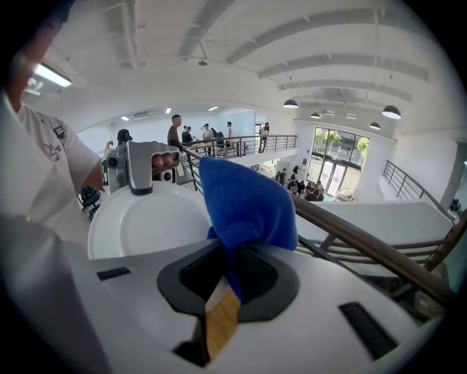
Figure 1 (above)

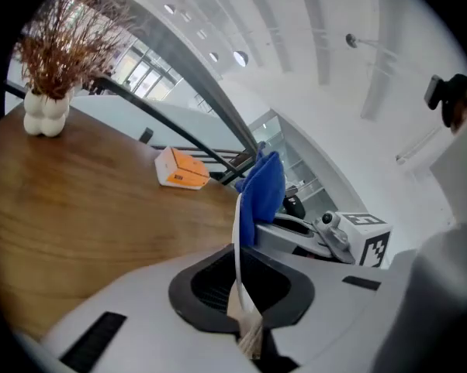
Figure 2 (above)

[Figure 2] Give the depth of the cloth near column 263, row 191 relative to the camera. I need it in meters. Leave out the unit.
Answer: 0.13
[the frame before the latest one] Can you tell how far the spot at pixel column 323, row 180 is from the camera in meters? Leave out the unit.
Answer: 6.24
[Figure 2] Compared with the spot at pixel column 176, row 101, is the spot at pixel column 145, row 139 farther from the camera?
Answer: no
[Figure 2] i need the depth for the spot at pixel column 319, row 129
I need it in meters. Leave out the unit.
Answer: 2.07
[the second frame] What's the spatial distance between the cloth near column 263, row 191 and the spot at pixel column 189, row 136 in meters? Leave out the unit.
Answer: 0.50
